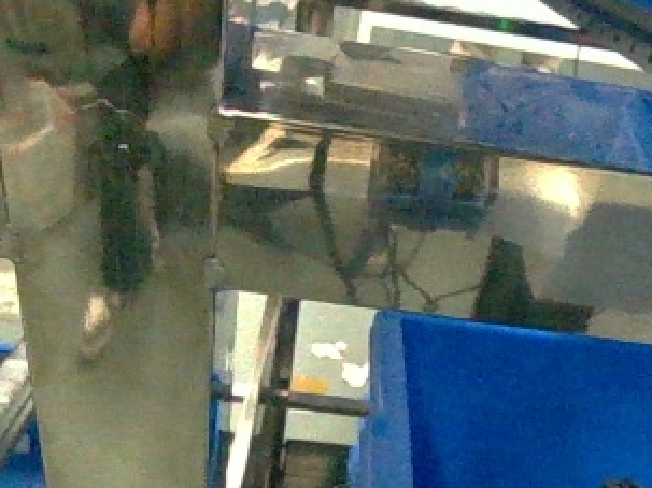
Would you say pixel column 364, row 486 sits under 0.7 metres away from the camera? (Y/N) Y
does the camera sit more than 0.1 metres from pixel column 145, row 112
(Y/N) Y
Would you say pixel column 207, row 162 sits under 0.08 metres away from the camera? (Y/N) N
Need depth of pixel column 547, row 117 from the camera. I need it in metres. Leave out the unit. 0.163
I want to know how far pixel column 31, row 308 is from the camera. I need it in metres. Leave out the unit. 0.171
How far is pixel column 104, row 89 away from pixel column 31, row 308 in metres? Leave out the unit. 0.049
